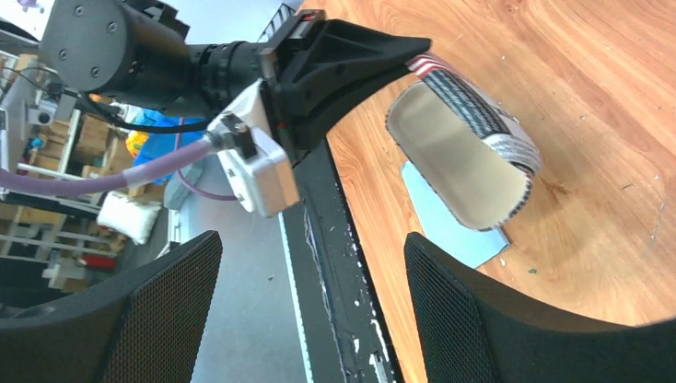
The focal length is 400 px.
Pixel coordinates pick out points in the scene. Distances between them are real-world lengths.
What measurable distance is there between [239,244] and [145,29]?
0.508 metres

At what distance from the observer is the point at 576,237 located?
11.61 inches

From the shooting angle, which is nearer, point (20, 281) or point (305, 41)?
point (305, 41)

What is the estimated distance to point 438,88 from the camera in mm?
262

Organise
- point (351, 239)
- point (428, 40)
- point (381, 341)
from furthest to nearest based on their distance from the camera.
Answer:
point (351, 239)
point (381, 341)
point (428, 40)

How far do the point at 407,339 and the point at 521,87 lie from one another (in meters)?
0.257

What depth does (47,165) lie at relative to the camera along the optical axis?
13.831 feet

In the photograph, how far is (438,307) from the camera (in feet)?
0.354

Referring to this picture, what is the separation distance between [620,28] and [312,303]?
413 millimetres

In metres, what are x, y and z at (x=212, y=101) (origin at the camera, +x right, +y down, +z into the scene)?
(-0.092, -0.066, 0.286)

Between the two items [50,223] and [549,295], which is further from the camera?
[50,223]

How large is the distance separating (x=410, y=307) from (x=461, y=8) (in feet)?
1.069

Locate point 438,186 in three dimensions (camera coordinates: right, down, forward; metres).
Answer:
(0.082, -0.004, 0.327)

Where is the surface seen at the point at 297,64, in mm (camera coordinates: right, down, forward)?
(-26, -81, 251)

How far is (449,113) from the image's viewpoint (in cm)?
34.4

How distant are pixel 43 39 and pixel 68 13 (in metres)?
0.022

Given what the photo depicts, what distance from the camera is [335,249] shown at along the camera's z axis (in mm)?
496

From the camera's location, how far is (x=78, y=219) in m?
4.714

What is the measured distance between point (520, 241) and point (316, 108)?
7.85 inches

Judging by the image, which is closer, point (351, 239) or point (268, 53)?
point (268, 53)

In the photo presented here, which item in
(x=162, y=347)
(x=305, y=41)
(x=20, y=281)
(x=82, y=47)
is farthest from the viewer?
(x=20, y=281)

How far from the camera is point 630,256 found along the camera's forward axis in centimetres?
26.8

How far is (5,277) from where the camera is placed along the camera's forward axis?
4.125m
